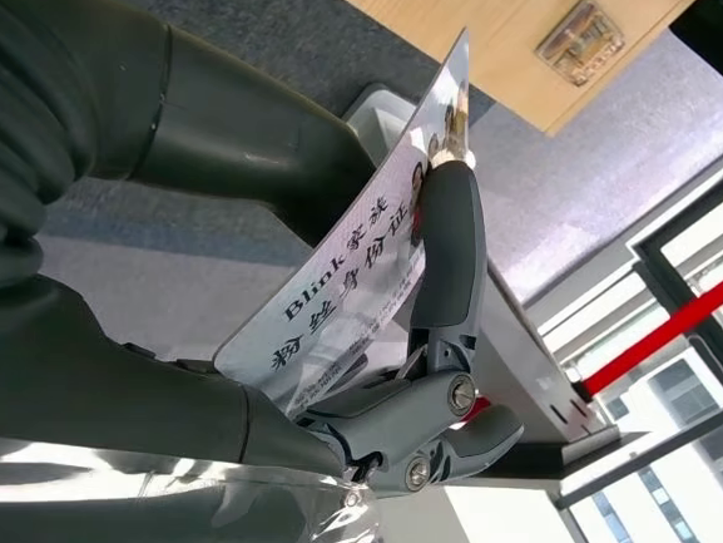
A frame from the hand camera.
Prompt: Say whether point (x=607, y=115) is located less than 10 ft from the camera that shot this. True or false?
Response: True.

Prompt: Can you tell how far point (x=572, y=445) is from the camera in feet?
Response: 3.1 ft.

Prompt: Quick one: depth of point (x=135, y=222) in feet?
Response: 5.0 ft.

Prompt: Measure the straight-line distance from point (x=572, y=445) to point (x=691, y=448). (in feet)
Response: 8.4 ft.

Prompt: Report the depth difference of point (x=577, y=136) with respect to point (x=575, y=30). (in feet)
Response: 5.3 ft.

Prompt: Point (x=104, y=210) closer than 2 ft to the lens? True or false?
Response: False.

